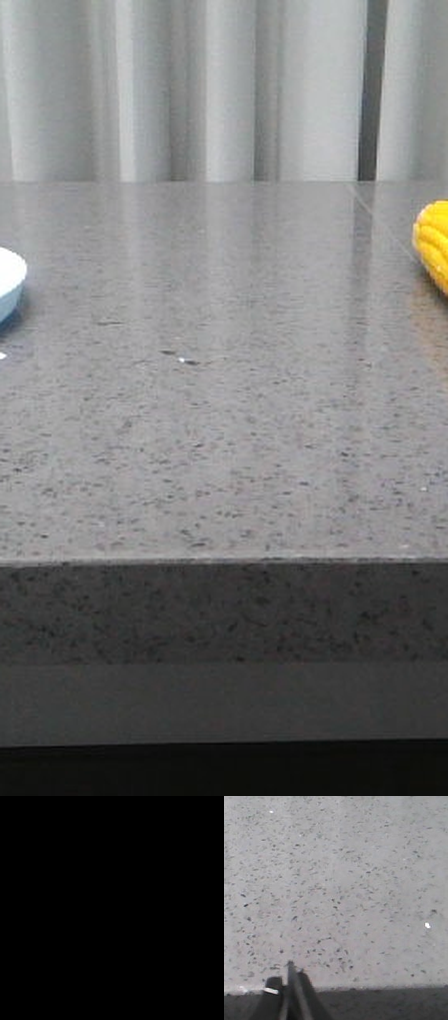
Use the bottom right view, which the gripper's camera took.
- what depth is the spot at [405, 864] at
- The depth is 23.9 centimetres.
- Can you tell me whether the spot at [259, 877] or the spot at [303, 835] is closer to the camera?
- Pretty sure it's the spot at [259, 877].
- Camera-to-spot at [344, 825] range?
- Somewhere near 27.3 centimetres.
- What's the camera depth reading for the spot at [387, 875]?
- Close to 23.0 centimetres.
